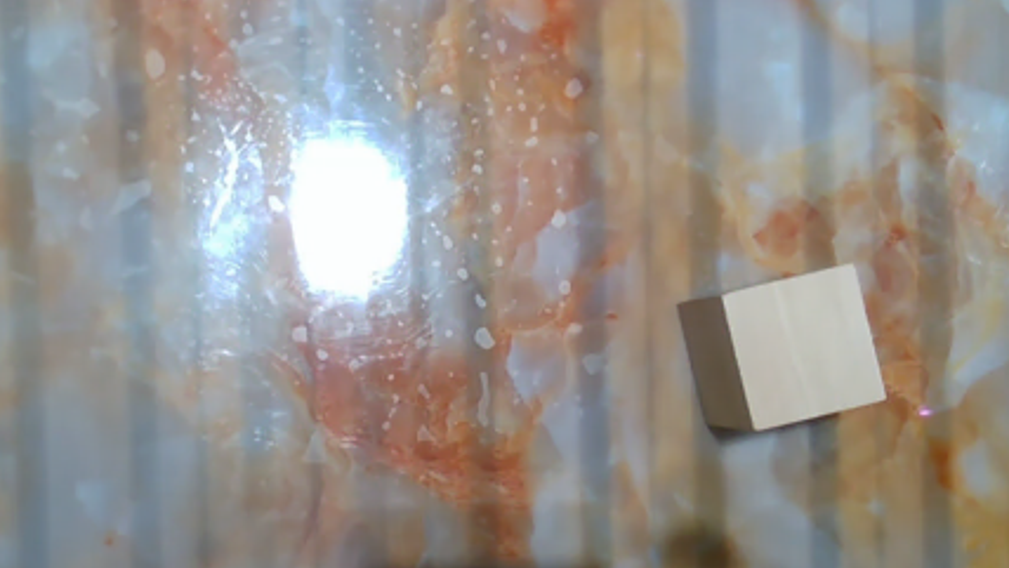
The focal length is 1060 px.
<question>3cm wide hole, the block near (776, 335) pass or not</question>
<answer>no</answer>
